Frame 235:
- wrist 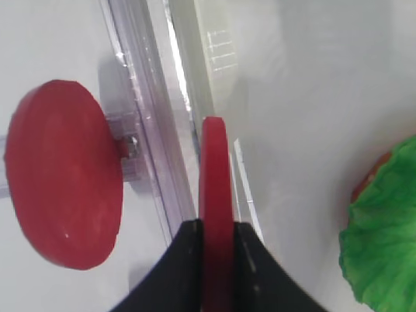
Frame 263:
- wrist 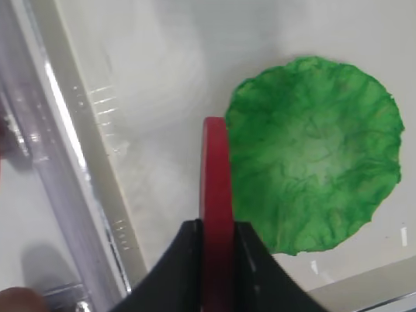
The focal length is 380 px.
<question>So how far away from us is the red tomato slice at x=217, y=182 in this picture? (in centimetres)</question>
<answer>11.2</answer>
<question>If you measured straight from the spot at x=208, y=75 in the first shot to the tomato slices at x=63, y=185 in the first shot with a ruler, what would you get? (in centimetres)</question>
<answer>8.8</answer>
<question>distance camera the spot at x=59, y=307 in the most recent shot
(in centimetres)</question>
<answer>25.2</answer>
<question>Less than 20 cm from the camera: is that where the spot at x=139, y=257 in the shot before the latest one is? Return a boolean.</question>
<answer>false</answer>
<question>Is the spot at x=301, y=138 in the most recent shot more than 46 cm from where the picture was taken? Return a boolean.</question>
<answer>false</answer>
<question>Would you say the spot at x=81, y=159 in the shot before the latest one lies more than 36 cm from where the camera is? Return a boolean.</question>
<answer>false</answer>
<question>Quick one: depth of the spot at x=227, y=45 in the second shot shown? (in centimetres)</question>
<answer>22.5</answer>
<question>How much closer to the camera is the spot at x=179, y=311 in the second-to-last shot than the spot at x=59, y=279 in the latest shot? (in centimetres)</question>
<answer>18.0</answer>
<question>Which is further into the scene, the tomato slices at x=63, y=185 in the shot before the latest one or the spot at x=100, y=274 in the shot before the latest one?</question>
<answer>spot at x=100, y=274 in the shot before the latest one</answer>
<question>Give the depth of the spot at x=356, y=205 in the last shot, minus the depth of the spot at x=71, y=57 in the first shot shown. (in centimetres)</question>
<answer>4.0</answer>
